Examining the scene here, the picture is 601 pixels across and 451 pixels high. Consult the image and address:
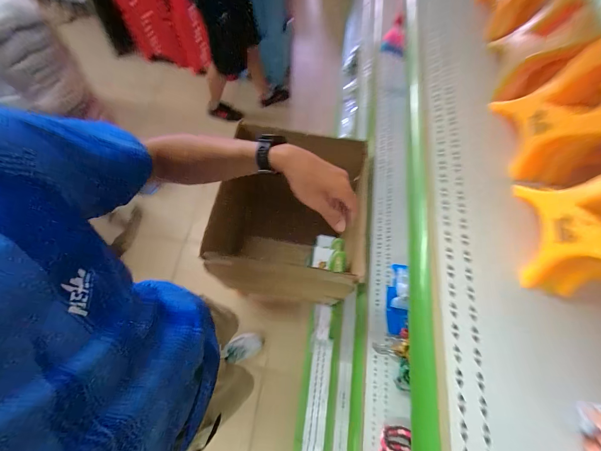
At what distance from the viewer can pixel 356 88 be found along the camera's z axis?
1.833 meters

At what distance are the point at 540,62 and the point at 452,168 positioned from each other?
0.265m

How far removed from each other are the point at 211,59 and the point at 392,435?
2317mm

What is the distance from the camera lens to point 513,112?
1.462ft

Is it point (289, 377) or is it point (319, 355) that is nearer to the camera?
point (319, 355)

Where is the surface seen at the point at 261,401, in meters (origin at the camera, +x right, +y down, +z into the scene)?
(-0.202, 0.904, 1.364)

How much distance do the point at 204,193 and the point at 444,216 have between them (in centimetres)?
152.3

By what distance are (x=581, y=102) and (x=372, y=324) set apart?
536mm

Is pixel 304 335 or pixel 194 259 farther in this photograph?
pixel 194 259

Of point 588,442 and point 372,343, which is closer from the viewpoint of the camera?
point 588,442

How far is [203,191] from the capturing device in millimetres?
1648

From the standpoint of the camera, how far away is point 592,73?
13.81 inches

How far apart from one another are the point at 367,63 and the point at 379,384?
1445mm

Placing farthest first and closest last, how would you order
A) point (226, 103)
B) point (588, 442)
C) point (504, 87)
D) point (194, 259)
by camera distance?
1. point (226, 103)
2. point (194, 259)
3. point (504, 87)
4. point (588, 442)

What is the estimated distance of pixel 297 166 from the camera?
36.3cm

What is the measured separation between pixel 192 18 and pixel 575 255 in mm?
2167

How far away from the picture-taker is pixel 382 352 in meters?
0.599

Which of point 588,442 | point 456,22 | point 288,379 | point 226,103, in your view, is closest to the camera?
point 588,442

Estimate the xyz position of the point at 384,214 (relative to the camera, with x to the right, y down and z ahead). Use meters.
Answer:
(0.235, -0.031, 0.737)

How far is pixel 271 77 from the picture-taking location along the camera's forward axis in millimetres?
2439

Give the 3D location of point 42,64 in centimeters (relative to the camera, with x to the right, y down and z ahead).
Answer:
(-137.4, -85.7, 141.0)

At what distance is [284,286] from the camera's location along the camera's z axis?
767 mm

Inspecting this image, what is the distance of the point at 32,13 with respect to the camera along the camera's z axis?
1.322 meters
